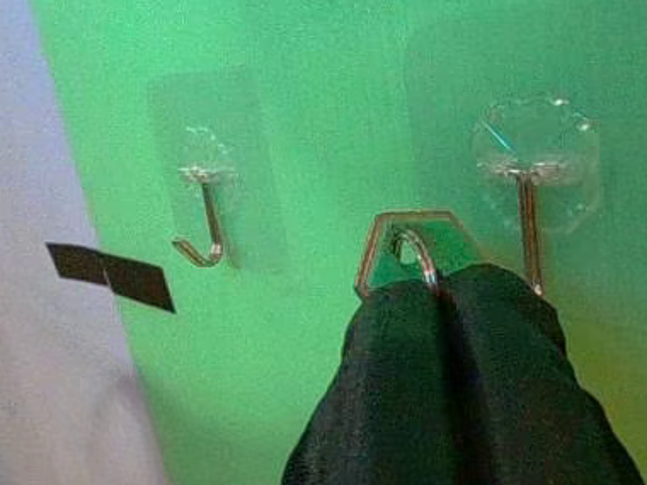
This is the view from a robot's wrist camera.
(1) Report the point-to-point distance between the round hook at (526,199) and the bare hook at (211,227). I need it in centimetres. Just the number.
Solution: 10.6
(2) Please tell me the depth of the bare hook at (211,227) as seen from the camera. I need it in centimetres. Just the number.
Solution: 20.0
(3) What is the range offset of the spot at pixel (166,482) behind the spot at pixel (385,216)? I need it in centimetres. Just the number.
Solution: 19.6
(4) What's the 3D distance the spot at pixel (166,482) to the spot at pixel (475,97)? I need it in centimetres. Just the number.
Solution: 25.4
